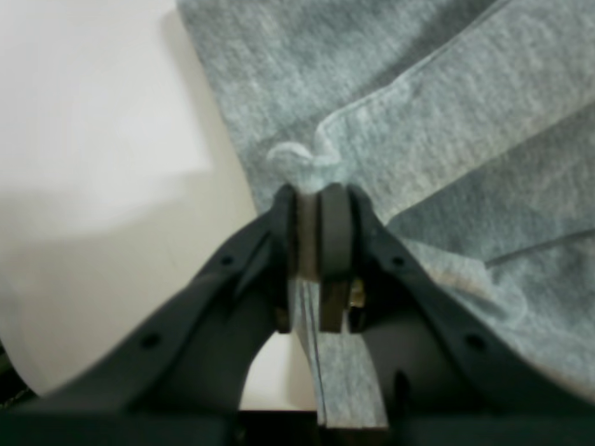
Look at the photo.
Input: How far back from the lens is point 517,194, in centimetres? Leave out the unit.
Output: 12.7
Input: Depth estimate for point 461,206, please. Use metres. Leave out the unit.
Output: 0.133
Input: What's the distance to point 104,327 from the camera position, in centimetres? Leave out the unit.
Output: 24.9
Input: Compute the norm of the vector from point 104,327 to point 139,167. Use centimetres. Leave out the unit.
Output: 12.4
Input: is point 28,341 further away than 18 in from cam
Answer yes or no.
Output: No
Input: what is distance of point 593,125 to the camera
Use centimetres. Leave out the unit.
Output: 11.4
